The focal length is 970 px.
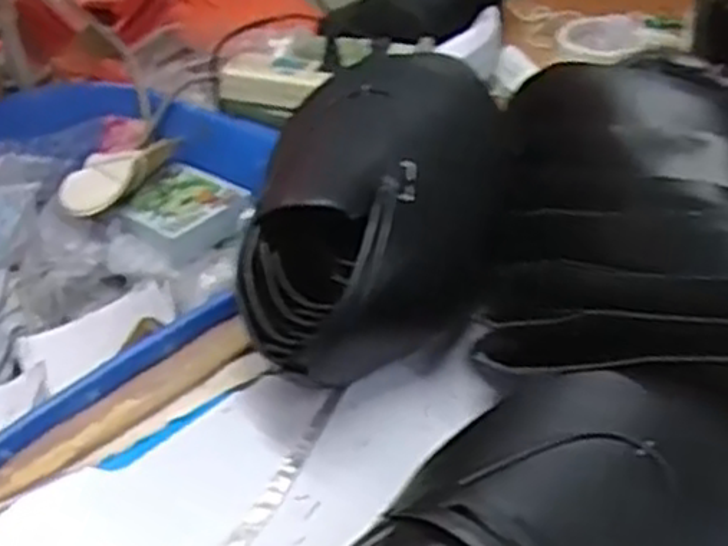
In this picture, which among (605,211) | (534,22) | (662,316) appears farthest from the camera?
(534,22)

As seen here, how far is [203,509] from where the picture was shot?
53.8 centimetres

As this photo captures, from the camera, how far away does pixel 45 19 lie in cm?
105.0

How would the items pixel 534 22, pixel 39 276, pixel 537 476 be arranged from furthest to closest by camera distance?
pixel 534 22
pixel 39 276
pixel 537 476

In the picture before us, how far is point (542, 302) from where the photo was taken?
54.6 cm

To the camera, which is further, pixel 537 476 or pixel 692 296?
pixel 692 296

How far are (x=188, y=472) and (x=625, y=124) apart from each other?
1.073 ft

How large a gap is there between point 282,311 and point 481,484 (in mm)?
199

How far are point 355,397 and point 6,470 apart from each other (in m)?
0.213

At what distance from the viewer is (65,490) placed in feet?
1.831

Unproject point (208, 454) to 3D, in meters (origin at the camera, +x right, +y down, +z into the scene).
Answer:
(-0.092, 0.108, 0.571)

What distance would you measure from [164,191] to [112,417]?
375 mm

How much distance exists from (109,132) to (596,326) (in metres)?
0.647

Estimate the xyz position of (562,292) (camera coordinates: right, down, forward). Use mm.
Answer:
(110, 11, 540)

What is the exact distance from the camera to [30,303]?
880 mm

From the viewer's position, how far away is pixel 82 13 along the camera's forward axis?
1083 millimetres

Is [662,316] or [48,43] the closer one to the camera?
[662,316]

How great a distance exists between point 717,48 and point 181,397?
1.956ft

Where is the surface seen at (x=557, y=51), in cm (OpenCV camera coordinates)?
(21.2, -24.3, 106.3)

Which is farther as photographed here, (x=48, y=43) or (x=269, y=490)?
(x=48, y=43)

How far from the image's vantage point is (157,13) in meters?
1.062

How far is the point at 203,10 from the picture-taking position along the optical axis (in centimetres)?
114.1

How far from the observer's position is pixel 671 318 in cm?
49.2
